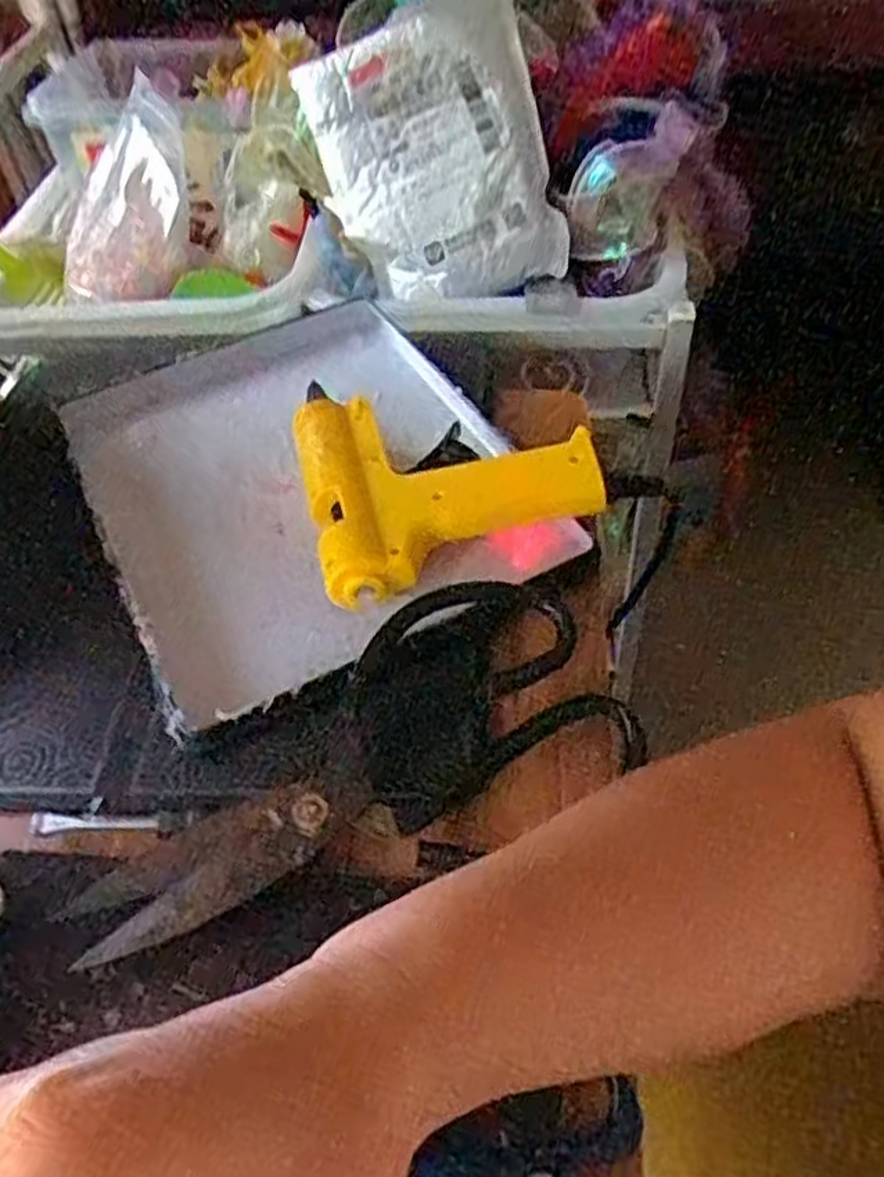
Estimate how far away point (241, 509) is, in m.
0.401
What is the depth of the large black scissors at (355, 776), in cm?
31.4
